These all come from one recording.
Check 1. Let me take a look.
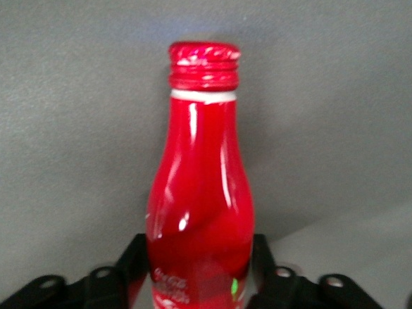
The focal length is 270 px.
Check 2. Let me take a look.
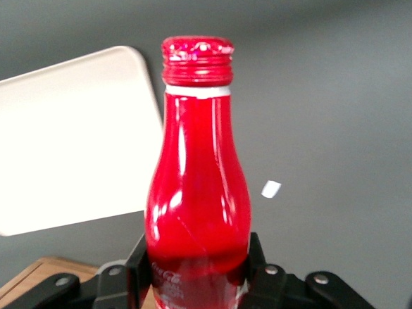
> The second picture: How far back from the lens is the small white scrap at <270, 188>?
439 mm
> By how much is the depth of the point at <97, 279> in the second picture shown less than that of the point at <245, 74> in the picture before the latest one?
29 mm
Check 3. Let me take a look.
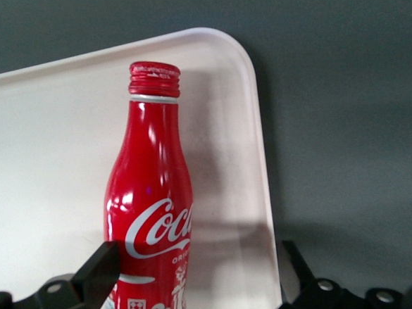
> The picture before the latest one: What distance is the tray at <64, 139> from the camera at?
461 mm
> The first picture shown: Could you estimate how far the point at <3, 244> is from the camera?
155 mm
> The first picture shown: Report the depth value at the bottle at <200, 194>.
116 mm
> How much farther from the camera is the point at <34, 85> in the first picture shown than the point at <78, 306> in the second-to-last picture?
32 mm
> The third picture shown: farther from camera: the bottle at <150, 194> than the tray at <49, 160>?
No
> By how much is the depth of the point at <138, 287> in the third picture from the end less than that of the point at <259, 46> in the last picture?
33 mm
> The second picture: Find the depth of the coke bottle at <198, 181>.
108 mm
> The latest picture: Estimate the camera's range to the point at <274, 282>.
175 mm
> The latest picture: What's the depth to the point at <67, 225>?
207 mm
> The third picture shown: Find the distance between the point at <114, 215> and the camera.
141 mm
